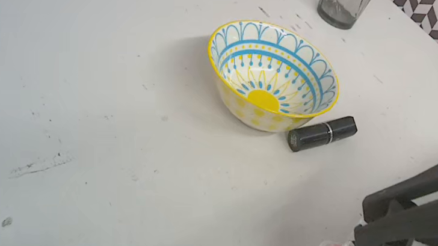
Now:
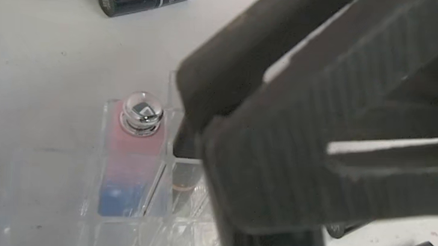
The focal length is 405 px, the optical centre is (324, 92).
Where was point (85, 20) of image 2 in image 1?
[279, 154]
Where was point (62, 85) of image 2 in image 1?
[266, 209]
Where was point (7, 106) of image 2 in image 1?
[233, 224]
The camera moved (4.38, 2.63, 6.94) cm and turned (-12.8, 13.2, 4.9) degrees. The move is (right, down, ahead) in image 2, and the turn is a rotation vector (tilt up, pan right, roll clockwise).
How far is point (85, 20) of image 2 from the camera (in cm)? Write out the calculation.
Same point in image 1: (279, 154)
Lens distortion: small
Corrected for the turn = (279, 154) rotated by (12.8, -13.2, -4.9) degrees = (183, 71)
Parallax in x = 183 - 85 = 98 px
Pixels from centre = 183 - 324 = -141 px
Depth = (focal length * move right - pixels from centre * move ahead) / parallax = (405 * 4.38 - (-141) * 6.94) / 98 = (1773.9 - (-978.54)) / 98 = 2752.44 / 98 = 28.1 cm
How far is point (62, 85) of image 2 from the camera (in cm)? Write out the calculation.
Same point in image 1: (266, 209)
Lens distortion: small, but non-square pixels can throw off triangulation
Estimated depth ≈ 24.6 cm
